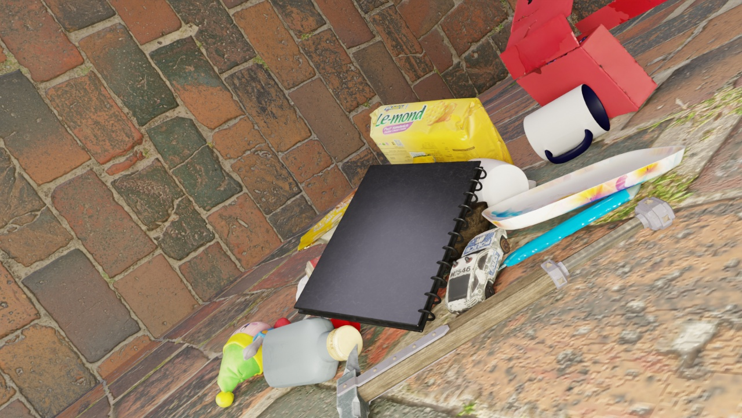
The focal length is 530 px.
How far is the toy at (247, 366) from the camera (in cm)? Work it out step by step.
Opposite edges: (263, 321), (218, 405)
Actual size ≈ 13.9 cm
Apparent size = sqrt((263 - 218)^2 + (405 - 321)^2) = 95 px
Depth = focal length * actual size / apparent size = 530 * 13.9 / 95 = 77.5 cm
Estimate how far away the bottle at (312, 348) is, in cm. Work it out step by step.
Opposite edges: (262, 357), (362, 344)
Actual size ≈ 11.5 cm
Apparent size = sqrt((362 - 262)^2 + (357 - 344)^2) = 101 px
Depth = focal length * actual size / apparent size = 530 * 11.5 / 101 = 60.3 cm
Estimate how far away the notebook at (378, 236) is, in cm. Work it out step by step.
Opposite edges: (294, 307), (480, 163)
Actual size ≈ 27.3 cm
Apparent size = sqrt((480 - 294)^2 + (307 - 163)^2) = 235 px
Depth = focal length * actual size / apparent size = 530 * 27.3 / 235 = 61.6 cm
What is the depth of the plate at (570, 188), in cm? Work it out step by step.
Opposite edges: (492, 223), (684, 146)
Actual size ≈ 21.5 cm
Apparent size = sqrt((684 - 492)^2 + (223 - 146)^2) = 207 px
Depth = focal length * actual size / apparent size = 530 * 21.5 / 207 = 55.0 cm
